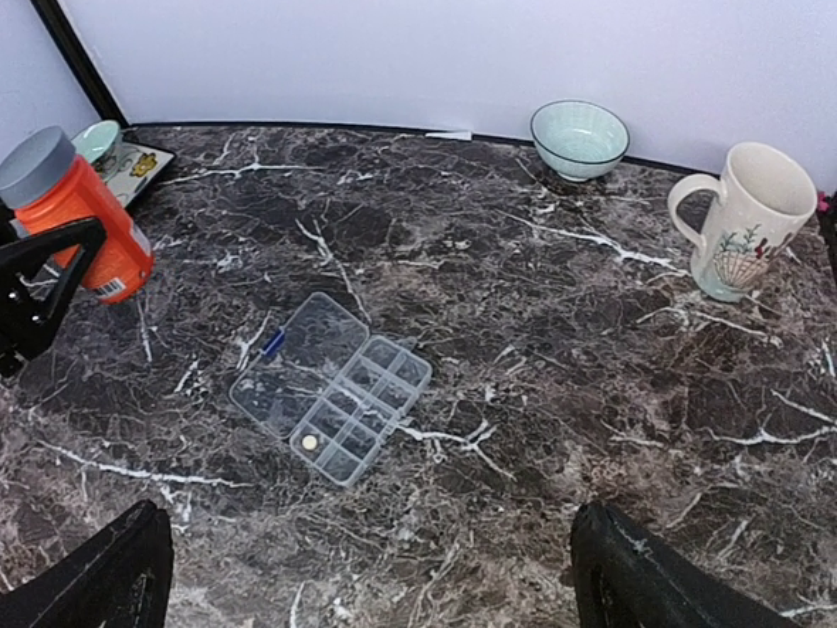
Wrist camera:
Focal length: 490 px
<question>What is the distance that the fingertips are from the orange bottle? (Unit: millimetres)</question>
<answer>about 227 millimetres</answer>
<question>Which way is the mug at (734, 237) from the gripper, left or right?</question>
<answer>right</answer>
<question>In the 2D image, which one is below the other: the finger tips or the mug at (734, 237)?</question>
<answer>the finger tips</answer>
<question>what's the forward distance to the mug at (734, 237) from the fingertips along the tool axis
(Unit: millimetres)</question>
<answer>about 262 millimetres</answer>
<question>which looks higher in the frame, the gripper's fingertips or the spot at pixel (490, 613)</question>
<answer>the gripper's fingertips</answer>
